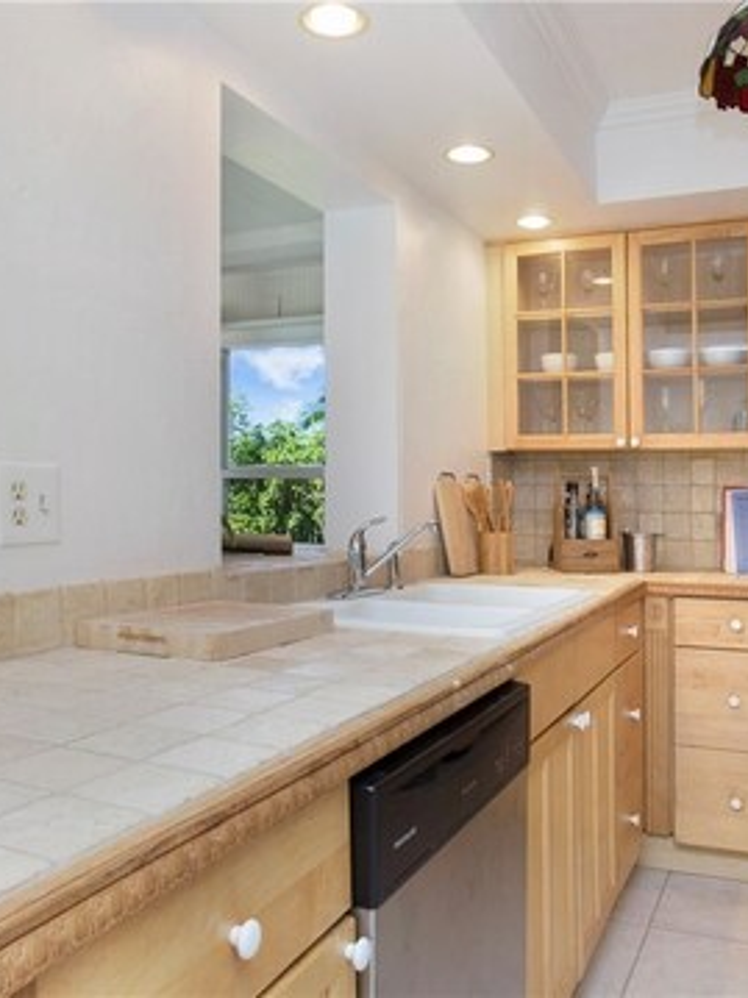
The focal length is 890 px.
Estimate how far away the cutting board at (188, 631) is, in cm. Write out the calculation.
Edge pixels: (76, 631), (330, 631)
Actual size: about 38.9 cm
Size in the image = 330 - 76 = 254 px
Distance from the camera = focal length * actual size / size in the image = 890 * 38.9 / 254 = 136.3 cm
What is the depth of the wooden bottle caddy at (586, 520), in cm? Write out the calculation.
Edge pixels: (591, 468), (591, 573)
Actual size: about 36.1 cm
Size in the image = 573 - 468 = 105 px
Distance from the camera = focal length * actual size / size in the image = 890 * 36.1 / 105 = 306.0 cm
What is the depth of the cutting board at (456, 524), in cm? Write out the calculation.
Edge pixels: (445, 472), (466, 576)
Actual size: about 33.6 cm
Size in the image = sqrt((466 - 445)^2 + (576 - 472)^2) = 106 px
Distance from the camera = focal length * actual size / size in the image = 890 * 33.6 / 106 = 282.1 cm
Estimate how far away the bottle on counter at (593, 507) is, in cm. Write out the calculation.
Edge pixels: (595, 467), (595, 540)
Actual size: about 25.5 cm
Size in the image = 540 - 467 = 73 px
Distance from the camera = focal length * actual size / size in the image = 890 * 25.5 / 73 = 310.9 cm
